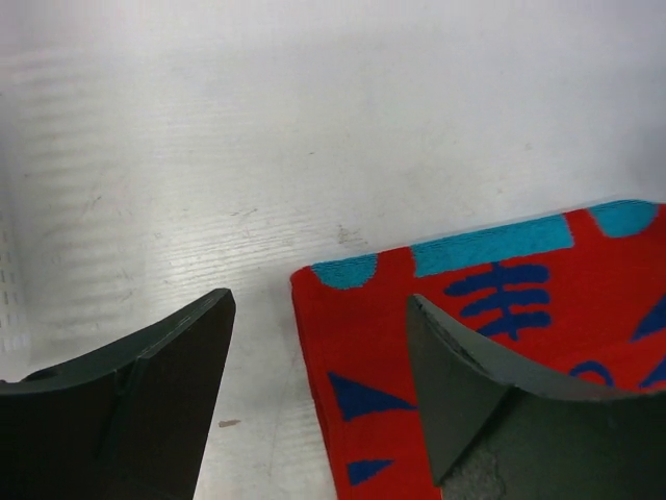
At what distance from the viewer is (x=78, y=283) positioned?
227 millimetres

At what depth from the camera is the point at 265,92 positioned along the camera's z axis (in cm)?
25.2

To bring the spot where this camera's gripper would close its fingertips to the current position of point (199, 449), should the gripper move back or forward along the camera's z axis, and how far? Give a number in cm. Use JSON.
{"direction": "back", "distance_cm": 3.3}

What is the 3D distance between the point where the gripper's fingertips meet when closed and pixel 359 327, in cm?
10.5

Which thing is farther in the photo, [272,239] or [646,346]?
[646,346]

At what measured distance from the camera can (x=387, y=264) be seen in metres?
0.255

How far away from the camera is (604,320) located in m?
0.273

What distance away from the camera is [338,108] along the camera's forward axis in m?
0.258

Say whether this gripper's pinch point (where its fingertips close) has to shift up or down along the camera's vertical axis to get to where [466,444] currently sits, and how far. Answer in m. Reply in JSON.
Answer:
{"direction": "down", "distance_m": 0.020}

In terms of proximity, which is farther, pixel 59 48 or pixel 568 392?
pixel 59 48

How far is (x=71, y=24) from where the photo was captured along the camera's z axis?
23.6cm

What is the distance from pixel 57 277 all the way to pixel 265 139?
14.2 cm

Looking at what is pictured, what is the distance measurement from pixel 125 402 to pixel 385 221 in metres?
0.203

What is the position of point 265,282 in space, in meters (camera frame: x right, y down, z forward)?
(-0.039, 0.017, 0.243)

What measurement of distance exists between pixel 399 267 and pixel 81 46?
9.02 inches

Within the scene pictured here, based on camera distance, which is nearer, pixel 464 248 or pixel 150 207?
pixel 150 207

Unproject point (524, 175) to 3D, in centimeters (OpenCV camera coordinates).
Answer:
(13.2, -5.4, 27.6)

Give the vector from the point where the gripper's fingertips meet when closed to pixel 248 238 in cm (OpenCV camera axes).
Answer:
(-4.4, -2.7, 9.4)

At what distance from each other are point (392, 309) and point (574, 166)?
0.166 meters

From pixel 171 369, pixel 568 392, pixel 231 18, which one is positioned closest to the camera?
pixel 568 392

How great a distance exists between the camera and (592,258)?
277mm

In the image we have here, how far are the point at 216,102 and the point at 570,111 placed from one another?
241 mm

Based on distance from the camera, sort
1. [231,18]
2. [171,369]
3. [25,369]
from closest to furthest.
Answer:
[171,369] → [25,369] → [231,18]

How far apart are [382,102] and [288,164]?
74mm

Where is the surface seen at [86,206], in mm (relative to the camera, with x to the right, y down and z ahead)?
(-139, -27, 230)

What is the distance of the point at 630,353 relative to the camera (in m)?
0.274

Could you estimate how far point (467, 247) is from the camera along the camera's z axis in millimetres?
264
